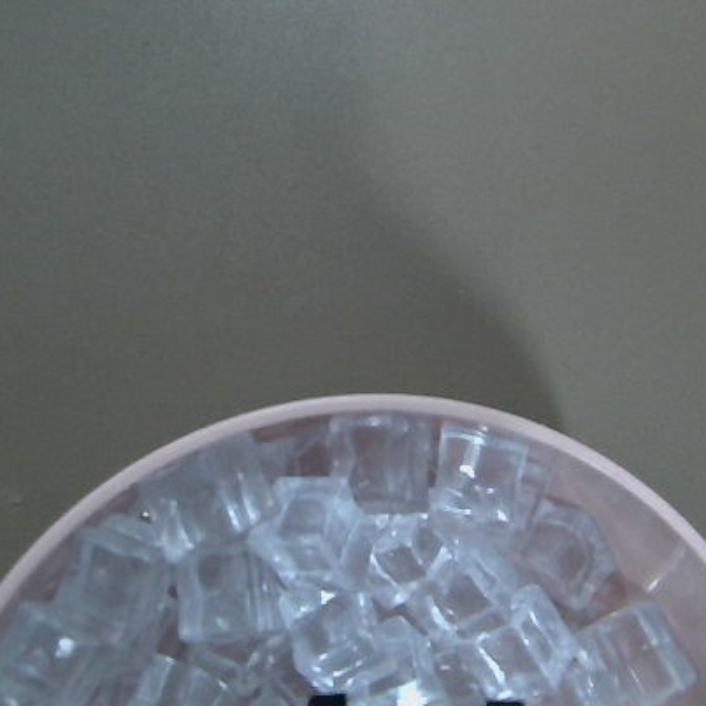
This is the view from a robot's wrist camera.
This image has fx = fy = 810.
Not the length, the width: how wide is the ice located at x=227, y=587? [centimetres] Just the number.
2.6
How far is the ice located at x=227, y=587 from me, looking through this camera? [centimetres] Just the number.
20.5
